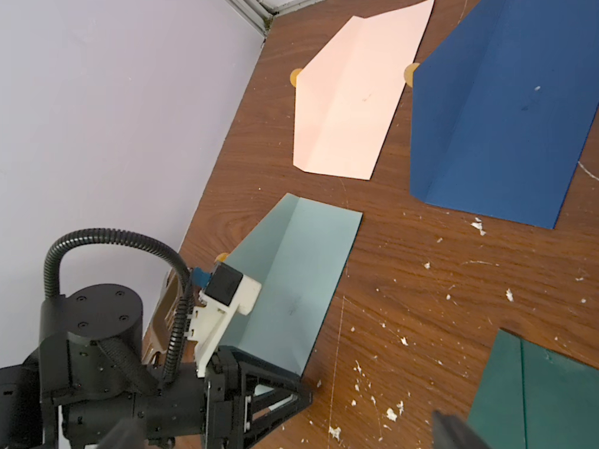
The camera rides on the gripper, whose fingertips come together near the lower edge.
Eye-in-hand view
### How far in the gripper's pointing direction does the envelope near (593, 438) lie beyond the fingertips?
about 10.5 cm

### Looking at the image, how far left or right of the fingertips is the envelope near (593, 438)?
20.4 cm to the right

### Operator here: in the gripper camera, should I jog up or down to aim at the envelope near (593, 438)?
down

